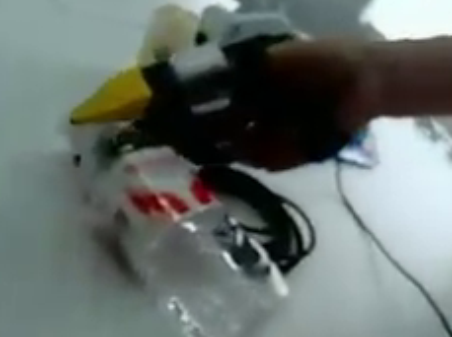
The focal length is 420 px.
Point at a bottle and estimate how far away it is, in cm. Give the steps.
Position in the image: (210, 278)
Edge pixels: (135, 269), (216, 200)
Span in pixels = √((216 - 135)² + (269 - 200)²) = 106 px
Actual span ≈ 5.6 cm
Distance from the camera = focal length · actual span / span in pixels = 420 · 5.6 / 106 = 22.2 cm
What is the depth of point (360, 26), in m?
2.709
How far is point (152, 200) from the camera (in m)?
0.206
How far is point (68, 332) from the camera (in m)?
0.182
